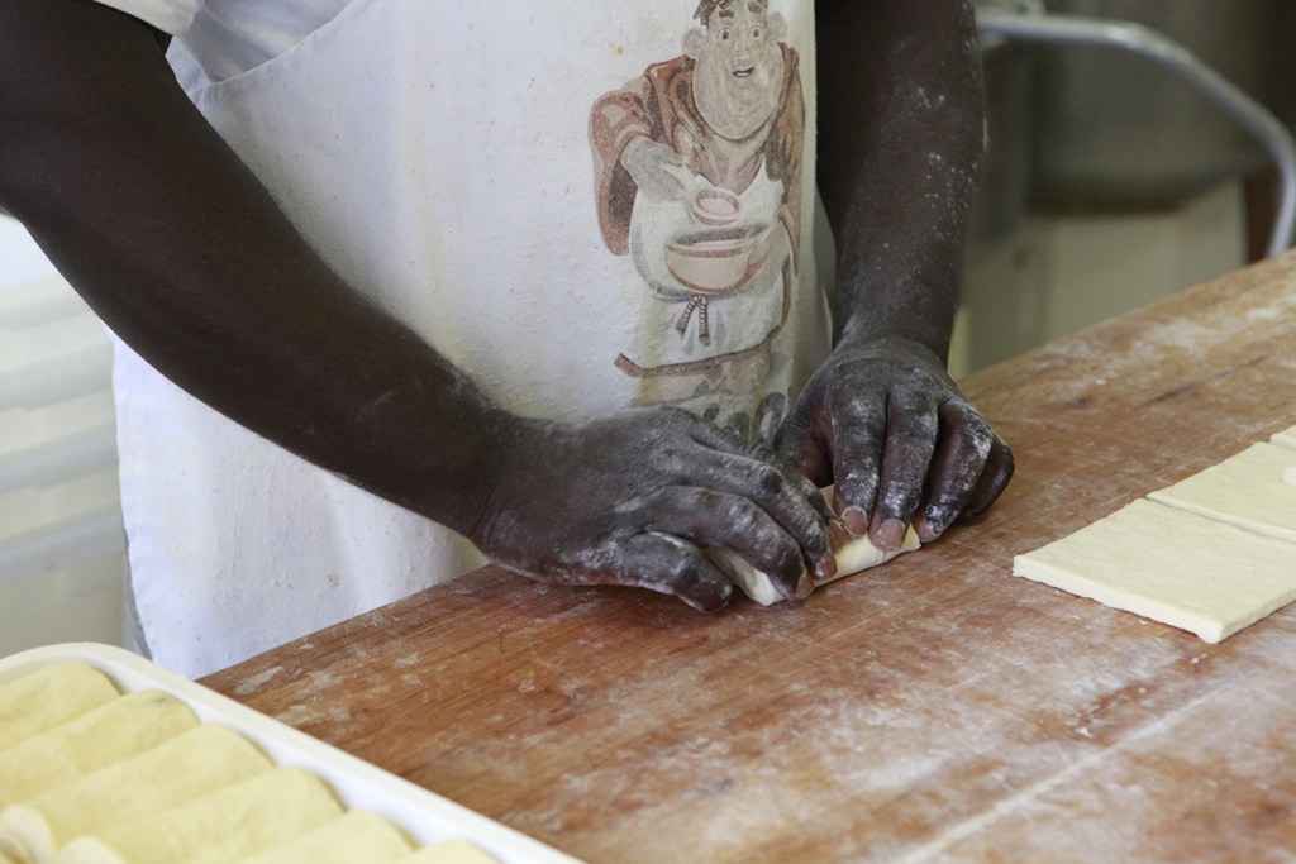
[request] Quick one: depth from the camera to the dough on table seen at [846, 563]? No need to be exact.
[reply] Roughly 115 cm.
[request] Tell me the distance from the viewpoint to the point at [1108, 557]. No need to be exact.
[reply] Roughly 114 cm.
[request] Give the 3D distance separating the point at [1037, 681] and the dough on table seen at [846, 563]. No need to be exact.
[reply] Roughly 14 cm.
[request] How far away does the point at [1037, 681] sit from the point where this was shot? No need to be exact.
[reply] Roughly 105 cm.
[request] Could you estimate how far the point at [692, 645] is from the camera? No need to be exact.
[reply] Roughly 110 cm.
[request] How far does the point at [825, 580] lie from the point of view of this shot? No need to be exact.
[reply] Roughly 113 cm.
